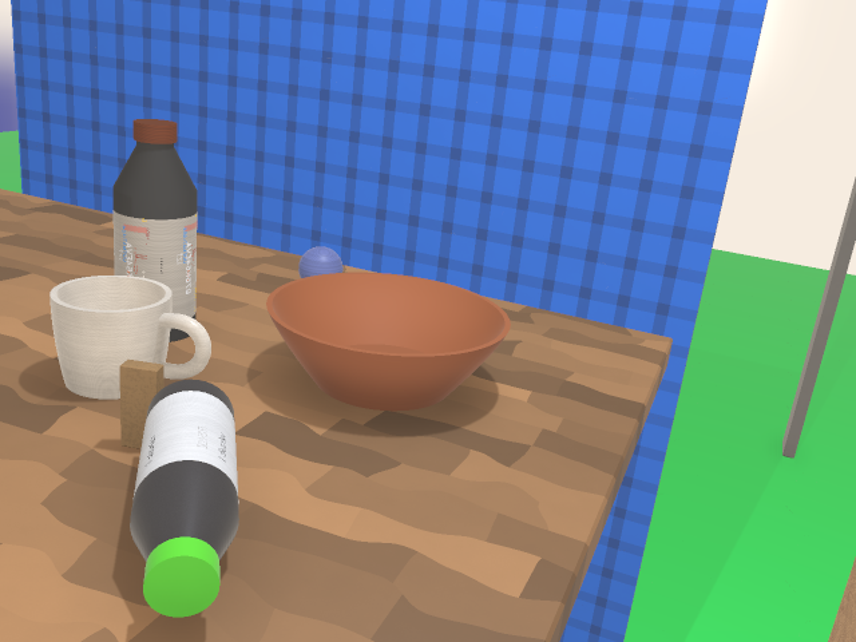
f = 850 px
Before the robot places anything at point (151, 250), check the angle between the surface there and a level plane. 90°
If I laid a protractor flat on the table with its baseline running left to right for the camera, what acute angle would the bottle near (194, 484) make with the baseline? 77°
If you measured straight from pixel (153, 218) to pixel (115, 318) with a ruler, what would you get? 11 centimeters
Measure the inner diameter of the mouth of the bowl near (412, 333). 16 centimeters
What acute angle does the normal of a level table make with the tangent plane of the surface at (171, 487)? 65°
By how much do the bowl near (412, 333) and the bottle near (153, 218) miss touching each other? 7 centimeters
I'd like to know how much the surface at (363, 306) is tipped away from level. 56°
